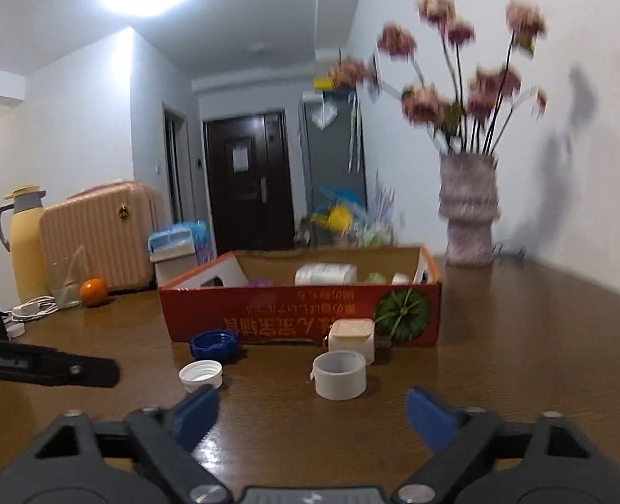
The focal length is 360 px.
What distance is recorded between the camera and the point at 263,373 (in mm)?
323

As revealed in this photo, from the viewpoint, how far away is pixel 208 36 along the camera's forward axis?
3172 millimetres

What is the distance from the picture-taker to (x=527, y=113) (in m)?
0.692

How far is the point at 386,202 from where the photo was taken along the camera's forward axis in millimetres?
2441

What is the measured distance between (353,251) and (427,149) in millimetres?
1148

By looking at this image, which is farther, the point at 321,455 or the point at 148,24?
the point at 148,24

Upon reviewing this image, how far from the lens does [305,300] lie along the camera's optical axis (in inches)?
14.22

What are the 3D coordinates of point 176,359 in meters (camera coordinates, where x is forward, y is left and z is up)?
(0.363, 0.150, -0.116)

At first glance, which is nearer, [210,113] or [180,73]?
[180,73]

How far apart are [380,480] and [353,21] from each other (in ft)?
11.573

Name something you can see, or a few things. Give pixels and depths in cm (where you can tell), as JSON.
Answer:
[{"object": "red box", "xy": [304, 318], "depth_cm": 36.7}, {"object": "flowers", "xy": [456, 81]}, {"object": "bench", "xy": [527, 344], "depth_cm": 32.0}]

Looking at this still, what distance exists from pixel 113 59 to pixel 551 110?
3.349 metres

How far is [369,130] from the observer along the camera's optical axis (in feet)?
9.265

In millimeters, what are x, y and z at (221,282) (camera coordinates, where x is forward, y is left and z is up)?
(542, 139, -46)

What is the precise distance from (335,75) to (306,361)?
49.1cm

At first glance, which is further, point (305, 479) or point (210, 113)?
point (210, 113)

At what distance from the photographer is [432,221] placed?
5.020ft

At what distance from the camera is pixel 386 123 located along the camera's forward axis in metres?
2.188
